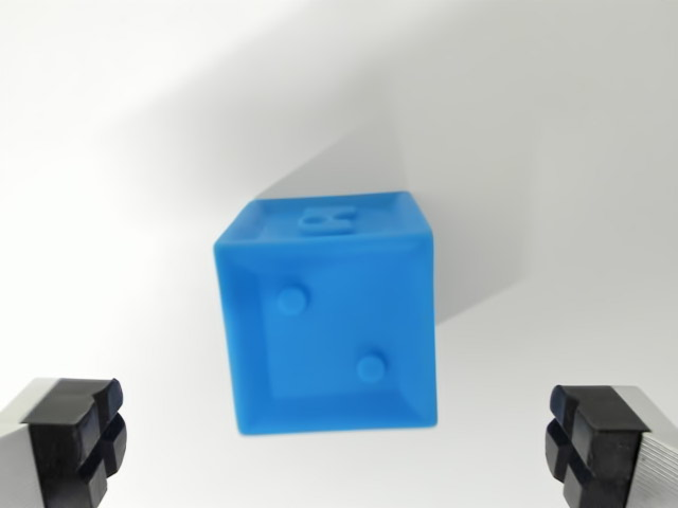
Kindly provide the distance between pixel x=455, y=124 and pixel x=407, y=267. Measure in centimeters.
~6.2 centimeters.

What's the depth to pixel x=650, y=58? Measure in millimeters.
~164 millimeters.

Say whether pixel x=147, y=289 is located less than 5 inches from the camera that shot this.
No.

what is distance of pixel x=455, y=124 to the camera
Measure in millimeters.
~170 millimeters.

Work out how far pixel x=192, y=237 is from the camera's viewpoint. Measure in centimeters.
~18.1 centimeters.

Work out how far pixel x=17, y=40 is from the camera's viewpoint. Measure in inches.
~6.4 inches.

